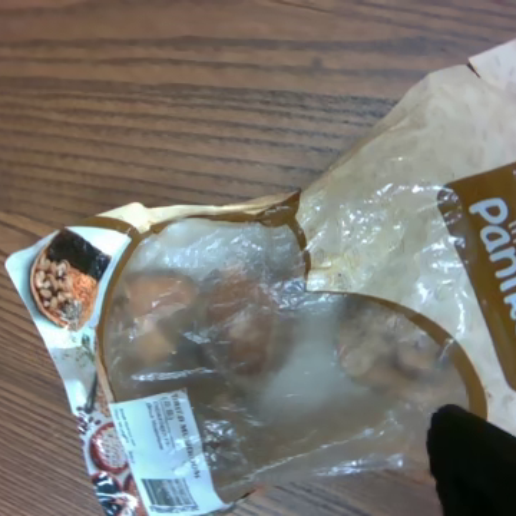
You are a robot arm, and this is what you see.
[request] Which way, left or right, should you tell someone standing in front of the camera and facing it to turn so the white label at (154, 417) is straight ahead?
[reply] right
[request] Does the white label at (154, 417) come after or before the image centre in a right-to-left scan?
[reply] after
